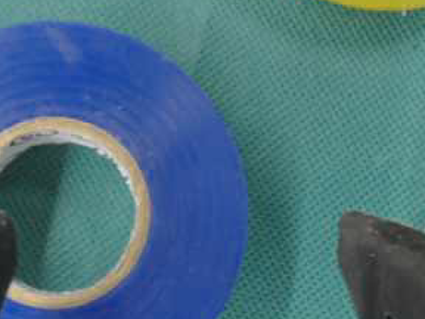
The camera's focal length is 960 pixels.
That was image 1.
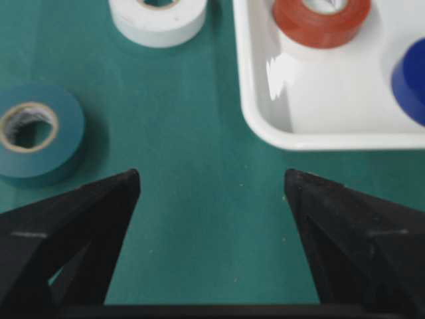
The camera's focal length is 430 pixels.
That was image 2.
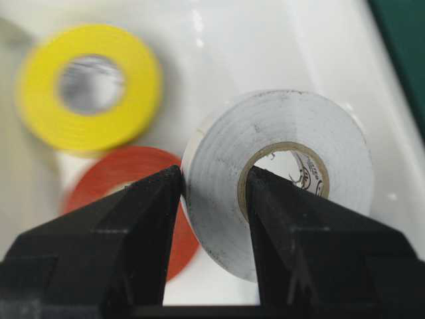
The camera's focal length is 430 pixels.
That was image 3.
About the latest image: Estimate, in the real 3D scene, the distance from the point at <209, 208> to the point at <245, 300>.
Approximately 11.6 centimeters.
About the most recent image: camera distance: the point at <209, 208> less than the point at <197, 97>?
Yes.
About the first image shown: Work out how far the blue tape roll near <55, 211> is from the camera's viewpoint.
Approximately 20.2 centimeters.
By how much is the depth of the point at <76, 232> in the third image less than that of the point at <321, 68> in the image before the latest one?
24.2 centimeters.
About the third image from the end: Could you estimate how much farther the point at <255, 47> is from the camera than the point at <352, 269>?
Approximately 6.1 centimeters.
